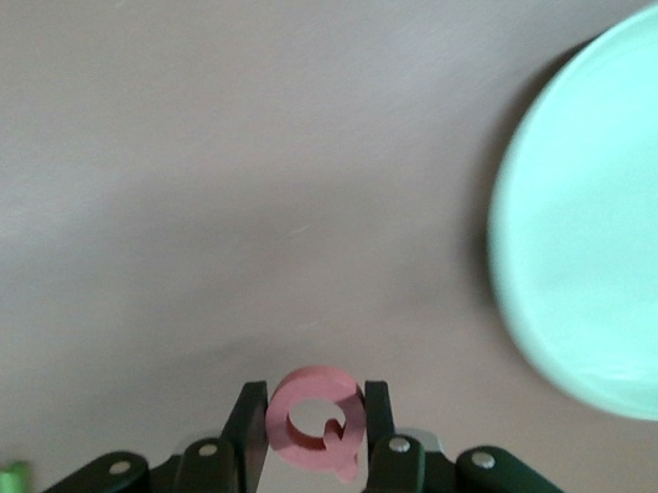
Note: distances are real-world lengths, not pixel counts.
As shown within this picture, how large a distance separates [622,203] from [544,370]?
0.09m

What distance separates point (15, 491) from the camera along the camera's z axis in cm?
26.0

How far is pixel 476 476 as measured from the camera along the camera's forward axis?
0.10m

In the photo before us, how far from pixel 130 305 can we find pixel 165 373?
40mm

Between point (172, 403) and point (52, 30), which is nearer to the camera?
point (52, 30)

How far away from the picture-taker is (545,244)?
0.766ft

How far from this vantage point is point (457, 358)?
250 mm

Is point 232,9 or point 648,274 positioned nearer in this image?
point 232,9

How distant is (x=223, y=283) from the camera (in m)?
0.24

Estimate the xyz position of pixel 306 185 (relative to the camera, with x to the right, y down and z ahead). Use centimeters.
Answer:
(-1.1, -3.0, 23.1)

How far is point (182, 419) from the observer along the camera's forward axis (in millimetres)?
256

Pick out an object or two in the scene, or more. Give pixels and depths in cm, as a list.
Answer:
- pale green plate (621, 212): 23.1 cm
- pink letter (310, 419): 25.7 cm

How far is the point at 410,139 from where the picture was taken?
0.743 ft

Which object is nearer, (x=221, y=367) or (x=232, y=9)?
(x=232, y=9)

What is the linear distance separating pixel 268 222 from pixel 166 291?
62mm

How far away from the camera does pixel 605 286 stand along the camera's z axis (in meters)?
0.24

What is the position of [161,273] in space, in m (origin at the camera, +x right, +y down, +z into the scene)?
(-0.082, 0.013, 0.239)

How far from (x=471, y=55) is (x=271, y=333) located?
16.7cm
